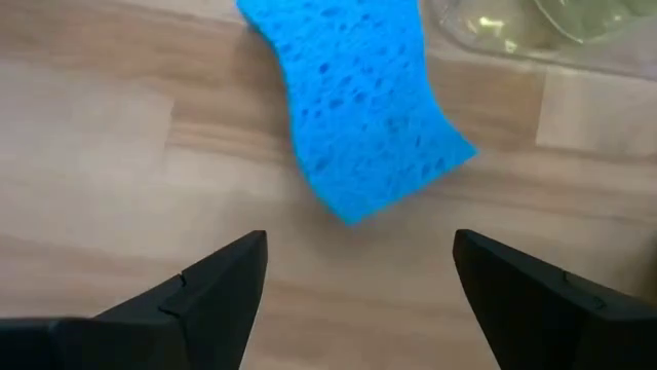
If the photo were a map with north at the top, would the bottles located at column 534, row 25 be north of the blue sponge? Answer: Yes
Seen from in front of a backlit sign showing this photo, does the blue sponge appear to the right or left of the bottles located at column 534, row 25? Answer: Left
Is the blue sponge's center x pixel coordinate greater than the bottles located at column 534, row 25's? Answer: No
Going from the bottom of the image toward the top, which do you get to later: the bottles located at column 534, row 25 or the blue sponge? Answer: The bottles
